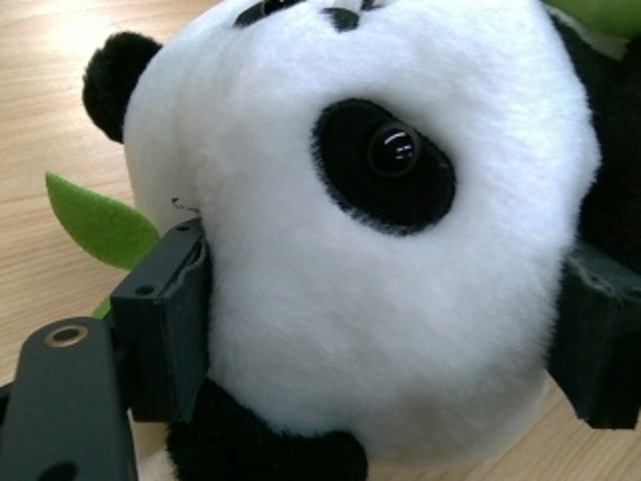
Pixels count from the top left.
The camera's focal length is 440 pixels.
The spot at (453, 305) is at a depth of 8 cm.
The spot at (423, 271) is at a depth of 8 cm.
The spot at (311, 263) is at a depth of 8 cm.
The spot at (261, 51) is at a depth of 9 cm.
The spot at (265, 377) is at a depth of 8 cm.
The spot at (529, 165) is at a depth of 8 cm.
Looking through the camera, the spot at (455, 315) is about 8 cm away.
